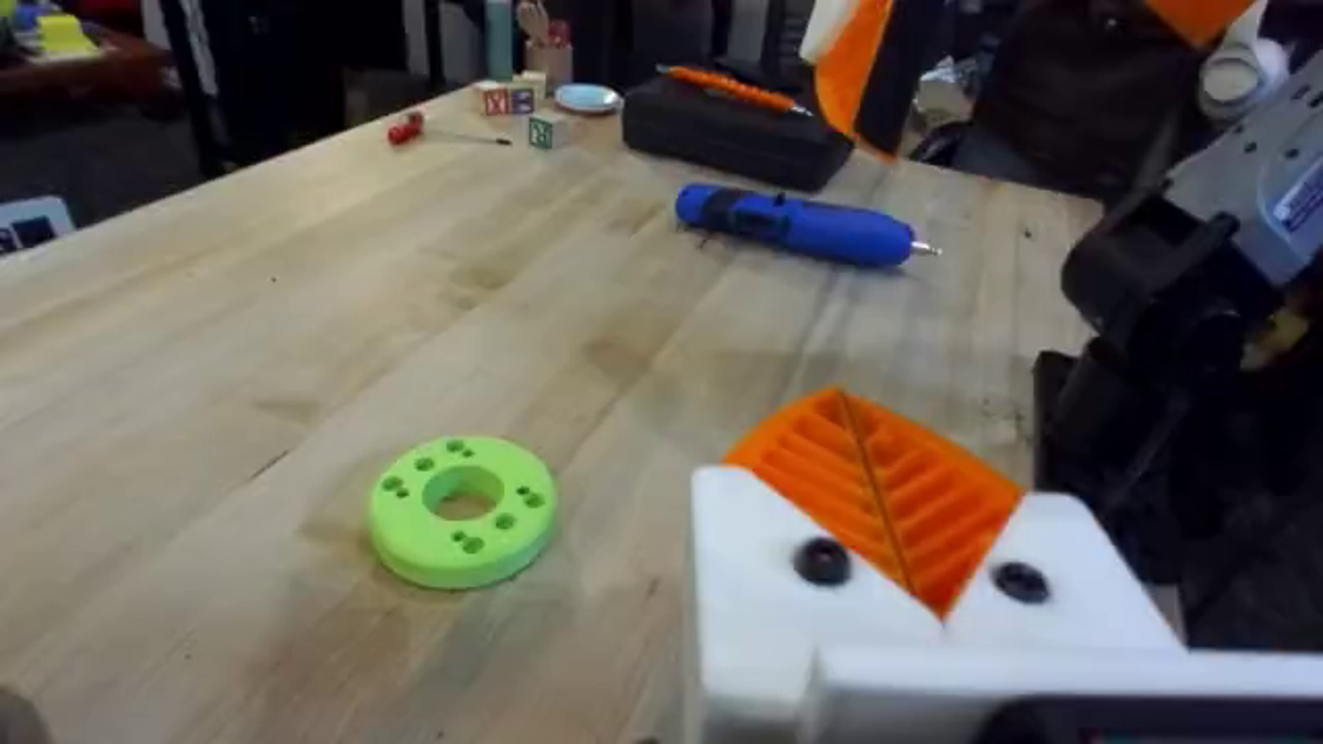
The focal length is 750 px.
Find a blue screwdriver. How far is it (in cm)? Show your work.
Pixel: (796, 224)
Opposite edges: (677, 200), (934, 251)
Apparent span = sqrt((934 - 677)^2 + (251 - 200)^2) = 262 px
Physical span ≈ 23.5 cm
Depth = focal length * physical span / apparent span = 750 * 23.5 / 262 = 67.3 cm
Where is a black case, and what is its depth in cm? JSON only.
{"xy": [736, 125], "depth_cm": 77.1}
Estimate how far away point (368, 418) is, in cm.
43.3
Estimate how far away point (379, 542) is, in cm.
34.3
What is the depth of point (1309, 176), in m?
0.322
